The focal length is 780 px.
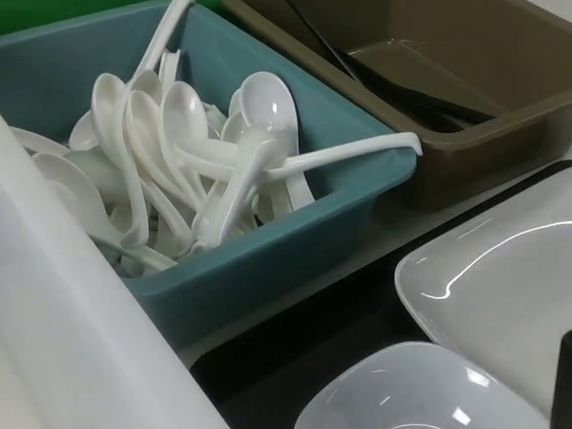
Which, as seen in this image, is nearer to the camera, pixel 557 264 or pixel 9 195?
pixel 9 195

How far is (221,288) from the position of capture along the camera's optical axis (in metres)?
0.46

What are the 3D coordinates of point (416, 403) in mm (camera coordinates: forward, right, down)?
(444, 74, 107)

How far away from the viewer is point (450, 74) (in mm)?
768

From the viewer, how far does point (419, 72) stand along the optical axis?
77.2cm

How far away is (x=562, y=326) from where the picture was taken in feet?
1.64

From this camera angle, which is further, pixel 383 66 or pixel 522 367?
pixel 383 66

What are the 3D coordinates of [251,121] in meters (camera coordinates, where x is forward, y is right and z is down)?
(0.567, -0.025, -0.067)

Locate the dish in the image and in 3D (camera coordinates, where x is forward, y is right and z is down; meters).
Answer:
[412, 422], at (0.441, 0.071, 0.117)

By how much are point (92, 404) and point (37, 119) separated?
357mm

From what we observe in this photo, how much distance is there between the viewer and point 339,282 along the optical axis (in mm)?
528

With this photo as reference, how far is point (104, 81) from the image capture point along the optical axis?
0.57 metres

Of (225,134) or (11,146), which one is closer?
(11,146)

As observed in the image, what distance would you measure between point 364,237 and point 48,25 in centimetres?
29.7

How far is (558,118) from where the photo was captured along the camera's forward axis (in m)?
0.59

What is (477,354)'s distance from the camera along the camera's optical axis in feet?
1.57

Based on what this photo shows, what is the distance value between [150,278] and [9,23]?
29.7 cm

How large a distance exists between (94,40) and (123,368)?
1.330 ft
